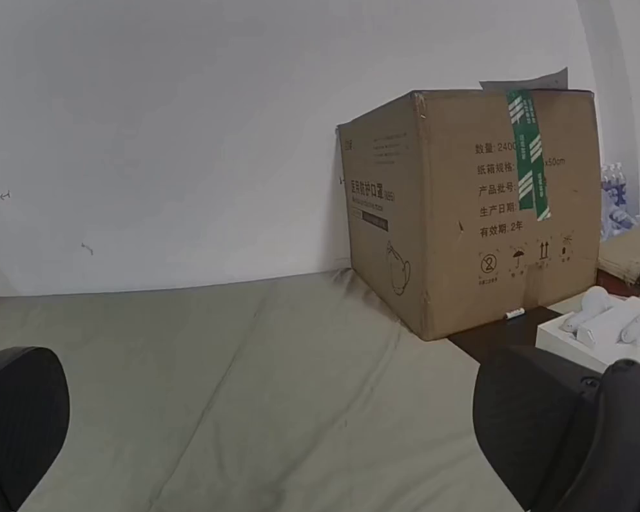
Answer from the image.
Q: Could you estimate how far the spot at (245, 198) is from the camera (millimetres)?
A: It's 1197 millimetres away.
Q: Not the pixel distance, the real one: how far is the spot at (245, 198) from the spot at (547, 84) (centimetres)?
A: The distance is about 95.6 centimetres.
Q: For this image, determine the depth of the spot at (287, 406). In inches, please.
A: It's 22.4 inches away.
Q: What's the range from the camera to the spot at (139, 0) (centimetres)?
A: I'd say 95.0 centimetres.
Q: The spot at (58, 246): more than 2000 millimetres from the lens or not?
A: No
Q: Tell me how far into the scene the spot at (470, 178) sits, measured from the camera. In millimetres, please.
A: I'd estimate 678 millimetres.
